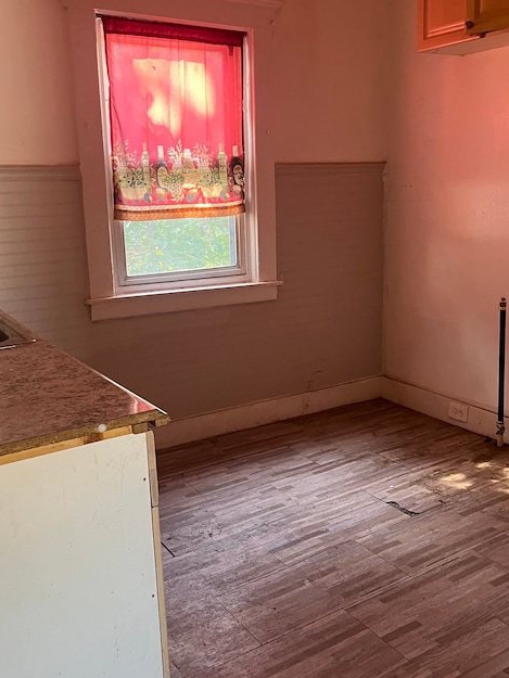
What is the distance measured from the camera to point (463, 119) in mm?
3572

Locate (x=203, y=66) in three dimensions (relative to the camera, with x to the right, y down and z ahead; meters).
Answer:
(-0.26, -1.40, 3.41)

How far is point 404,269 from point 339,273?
42cm

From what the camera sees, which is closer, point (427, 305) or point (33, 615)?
point (33, 615)

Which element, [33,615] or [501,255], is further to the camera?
[501,255]

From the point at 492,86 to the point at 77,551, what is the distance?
3076 millimetres

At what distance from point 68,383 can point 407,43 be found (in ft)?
10.5

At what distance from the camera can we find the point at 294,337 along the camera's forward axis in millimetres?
3970

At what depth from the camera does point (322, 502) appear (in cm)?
302

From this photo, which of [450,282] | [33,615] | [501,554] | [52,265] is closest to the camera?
[33,615]

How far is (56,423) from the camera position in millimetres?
1364

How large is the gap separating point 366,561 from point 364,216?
88.3 inches

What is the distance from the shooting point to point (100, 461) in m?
1.40

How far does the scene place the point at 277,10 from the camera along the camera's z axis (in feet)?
11.6

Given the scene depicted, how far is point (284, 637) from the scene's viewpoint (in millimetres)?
2159

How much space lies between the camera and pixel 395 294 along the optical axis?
4.23m

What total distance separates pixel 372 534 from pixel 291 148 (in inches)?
84.0

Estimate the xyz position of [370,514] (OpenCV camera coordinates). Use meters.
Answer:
(0.50, 0.76, 2.90)

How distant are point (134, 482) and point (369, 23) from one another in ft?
11.1

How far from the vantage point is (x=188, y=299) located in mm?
3542

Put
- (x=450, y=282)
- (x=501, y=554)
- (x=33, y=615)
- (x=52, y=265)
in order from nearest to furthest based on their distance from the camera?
(x=33, y=615) < (x=501, y=554) < (x=52, y=265) < (x=450, y=282)

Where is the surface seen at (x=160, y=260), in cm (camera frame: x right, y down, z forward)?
(-49, -41, 351)

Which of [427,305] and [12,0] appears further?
[427,305]
